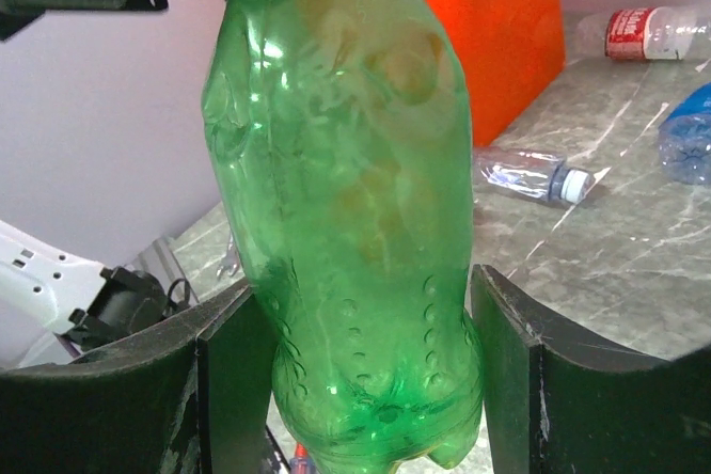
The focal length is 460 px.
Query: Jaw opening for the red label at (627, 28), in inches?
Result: ~1.7 in
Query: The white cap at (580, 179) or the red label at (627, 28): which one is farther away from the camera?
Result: the red label
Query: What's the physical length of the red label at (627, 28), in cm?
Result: ~6.2 cm
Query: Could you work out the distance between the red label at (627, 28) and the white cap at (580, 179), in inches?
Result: ~9.6 in
